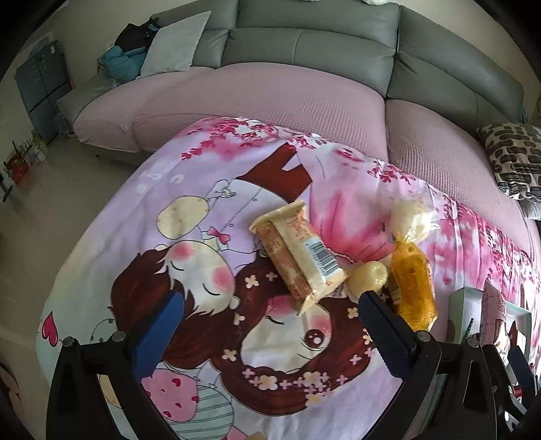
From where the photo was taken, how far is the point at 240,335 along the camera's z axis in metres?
0.177

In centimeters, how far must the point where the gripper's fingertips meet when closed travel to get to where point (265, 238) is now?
7.9

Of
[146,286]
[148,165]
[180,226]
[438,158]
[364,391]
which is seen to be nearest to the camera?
[364,391]

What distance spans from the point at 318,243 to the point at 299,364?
0.378 ft

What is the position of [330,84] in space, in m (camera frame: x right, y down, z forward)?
(0.194, -0.474, 0.521)

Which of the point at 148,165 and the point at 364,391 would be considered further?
the point at 148,165

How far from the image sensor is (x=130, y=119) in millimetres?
529

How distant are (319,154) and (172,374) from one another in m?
0.349

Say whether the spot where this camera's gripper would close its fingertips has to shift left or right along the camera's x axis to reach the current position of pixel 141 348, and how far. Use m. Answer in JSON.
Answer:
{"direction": "left", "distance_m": 0.049}

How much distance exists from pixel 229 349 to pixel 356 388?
130 millimetres

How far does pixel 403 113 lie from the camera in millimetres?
498

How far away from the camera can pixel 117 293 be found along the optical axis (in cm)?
18.0

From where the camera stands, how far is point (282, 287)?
20.2 cm

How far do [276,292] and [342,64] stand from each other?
2.856 feet

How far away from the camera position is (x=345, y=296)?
19.7 centimetres

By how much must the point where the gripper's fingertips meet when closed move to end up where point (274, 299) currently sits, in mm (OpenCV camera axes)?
(5, 30, 66)

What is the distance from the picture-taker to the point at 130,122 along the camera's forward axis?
1.743ft

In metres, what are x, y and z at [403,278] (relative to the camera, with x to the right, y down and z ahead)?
(0.128, 0.043, 0.166)

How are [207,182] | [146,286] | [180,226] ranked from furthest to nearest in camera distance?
[207,182] > [180,226] > [146,286]

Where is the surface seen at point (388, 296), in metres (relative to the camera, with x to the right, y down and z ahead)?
(0.129, 0.069, 0.192)

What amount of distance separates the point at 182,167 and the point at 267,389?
30.1cm

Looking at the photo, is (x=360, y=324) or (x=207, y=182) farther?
(x=207, y=182)

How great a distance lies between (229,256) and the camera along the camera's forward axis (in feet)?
0.695

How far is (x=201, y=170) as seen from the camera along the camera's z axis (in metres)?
0.275

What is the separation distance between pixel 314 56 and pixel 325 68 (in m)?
0.069

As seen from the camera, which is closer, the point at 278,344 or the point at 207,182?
the point at 278,344

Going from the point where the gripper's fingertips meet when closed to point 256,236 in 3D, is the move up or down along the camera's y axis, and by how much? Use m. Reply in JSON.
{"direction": "up", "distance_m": 0.032}
